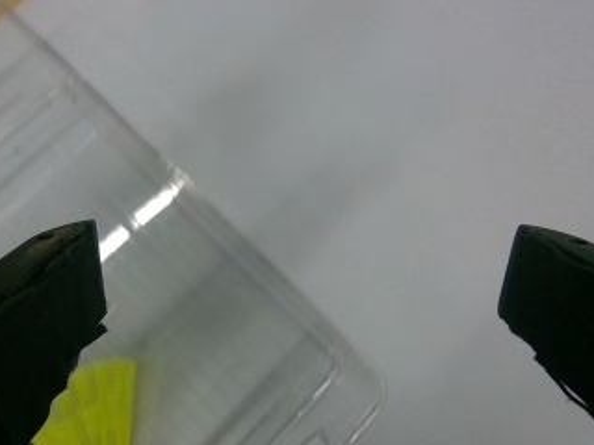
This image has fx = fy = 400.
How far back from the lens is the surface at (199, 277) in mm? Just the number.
235
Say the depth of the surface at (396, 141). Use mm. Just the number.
263
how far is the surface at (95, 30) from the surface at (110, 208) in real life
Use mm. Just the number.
123
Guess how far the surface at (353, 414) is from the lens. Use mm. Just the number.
231
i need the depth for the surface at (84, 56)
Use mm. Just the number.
252
